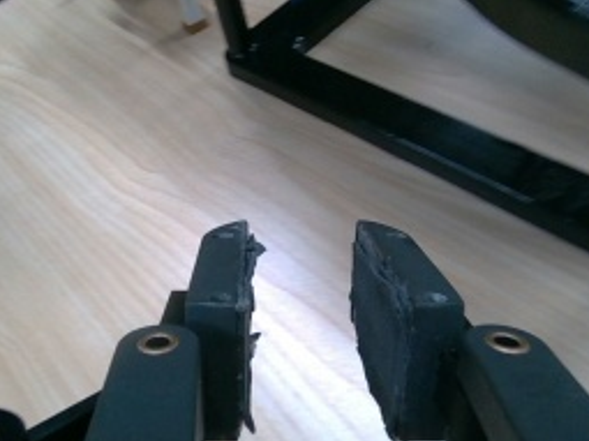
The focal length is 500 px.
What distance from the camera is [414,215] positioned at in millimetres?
238

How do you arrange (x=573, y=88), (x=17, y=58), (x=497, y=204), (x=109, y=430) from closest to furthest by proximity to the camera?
(x=109, y=430)
(x=497, y=204)
(x=573, y=88)
(x=17, y=58)

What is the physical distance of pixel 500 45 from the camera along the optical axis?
0.297m

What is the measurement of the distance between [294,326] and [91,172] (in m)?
0.164

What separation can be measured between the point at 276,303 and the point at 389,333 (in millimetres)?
142

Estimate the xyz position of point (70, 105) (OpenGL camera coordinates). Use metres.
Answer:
(-0.155, 0.080, -0.339)

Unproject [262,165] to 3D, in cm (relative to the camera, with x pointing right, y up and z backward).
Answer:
(-1.8, 3.0, -27.4)

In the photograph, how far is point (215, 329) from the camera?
7.6 centimetres

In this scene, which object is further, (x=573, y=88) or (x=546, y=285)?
(x=573, y=88)

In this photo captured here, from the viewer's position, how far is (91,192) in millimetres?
285

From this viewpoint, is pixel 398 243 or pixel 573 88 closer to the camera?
pixel 398 243

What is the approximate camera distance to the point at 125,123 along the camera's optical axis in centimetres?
31.6

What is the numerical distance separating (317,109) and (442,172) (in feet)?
0.261

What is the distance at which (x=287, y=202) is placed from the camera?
25.6 centimetres

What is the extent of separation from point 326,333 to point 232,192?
9.5cm

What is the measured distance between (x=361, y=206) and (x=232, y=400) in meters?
0.177

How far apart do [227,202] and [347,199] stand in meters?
0.062

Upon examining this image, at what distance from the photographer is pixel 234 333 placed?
76 millimetres

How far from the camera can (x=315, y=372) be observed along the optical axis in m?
0.201

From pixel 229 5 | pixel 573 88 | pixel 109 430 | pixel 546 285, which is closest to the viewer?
pixel 109 430

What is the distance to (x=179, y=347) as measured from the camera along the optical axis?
68 mm

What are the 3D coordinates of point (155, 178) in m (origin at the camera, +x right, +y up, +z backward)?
(-0.079, 0.024, -0.282)

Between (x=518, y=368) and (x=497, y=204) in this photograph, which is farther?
(x=497, y=204)
